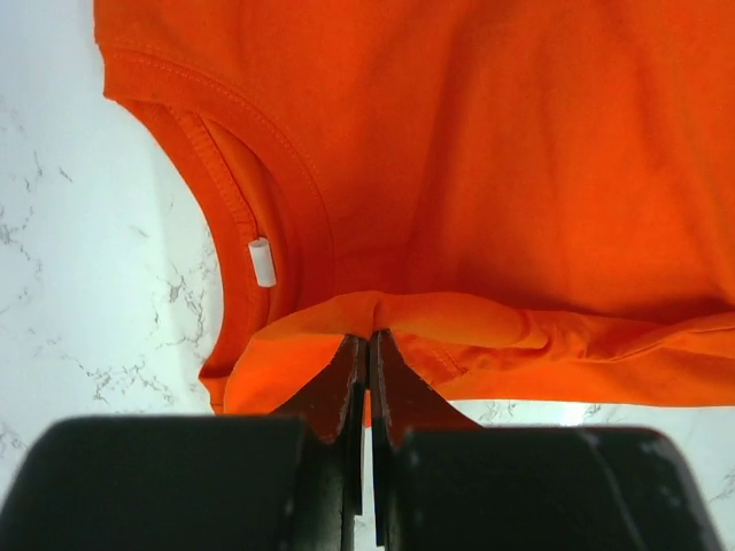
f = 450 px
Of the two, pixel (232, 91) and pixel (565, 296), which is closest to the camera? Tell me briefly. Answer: Looks like pixel (232, 91).
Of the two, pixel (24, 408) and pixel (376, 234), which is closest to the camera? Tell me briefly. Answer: Looks like pixel (376, 234).
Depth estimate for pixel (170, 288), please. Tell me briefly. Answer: 26.5 centimeters from the camera.
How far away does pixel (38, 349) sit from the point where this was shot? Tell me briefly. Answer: 27.8 centimeters.
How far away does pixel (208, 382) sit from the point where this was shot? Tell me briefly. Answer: Close to 28.0 centimeters.
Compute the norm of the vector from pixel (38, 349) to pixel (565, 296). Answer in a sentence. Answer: It comes to 32.9 centimeters.
